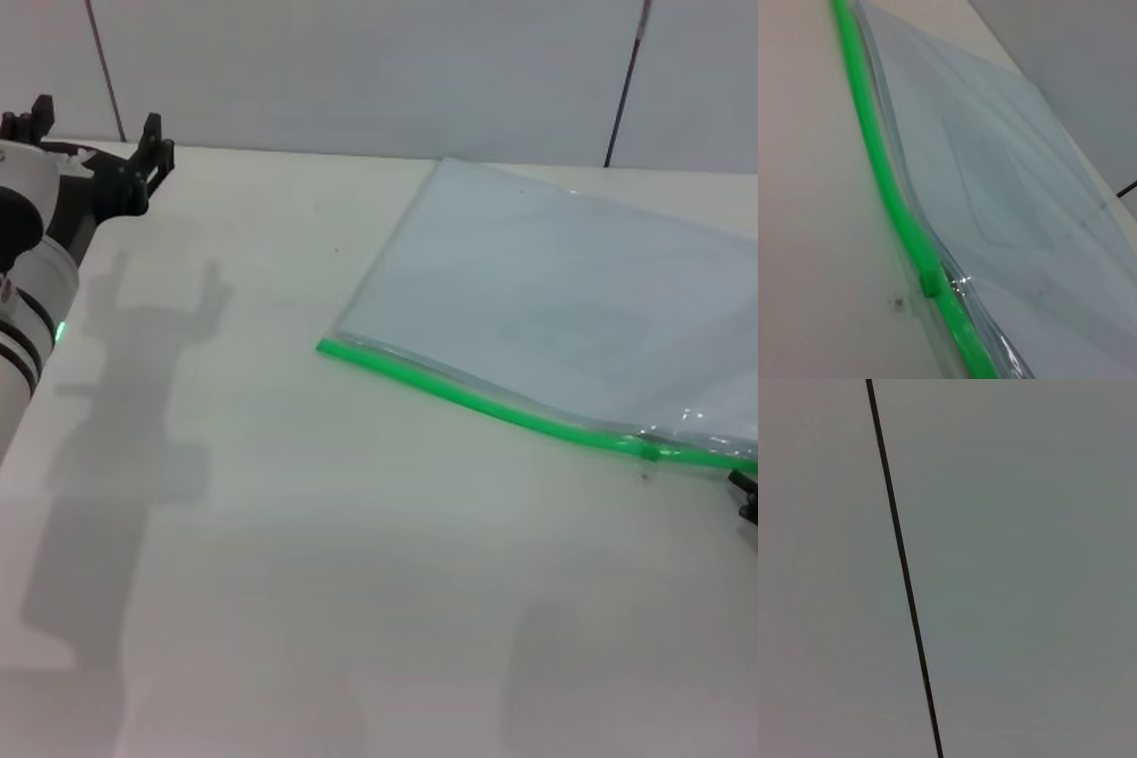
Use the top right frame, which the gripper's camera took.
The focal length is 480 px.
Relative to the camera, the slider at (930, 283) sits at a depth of 23.9cm.
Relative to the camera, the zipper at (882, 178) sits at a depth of 26.6cm.
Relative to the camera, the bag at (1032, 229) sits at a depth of 33.3cm.
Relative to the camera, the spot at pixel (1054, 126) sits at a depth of 47.1cm.
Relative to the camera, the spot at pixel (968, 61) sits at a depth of 43.4cm.
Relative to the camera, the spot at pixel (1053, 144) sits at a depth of 44.3cm.
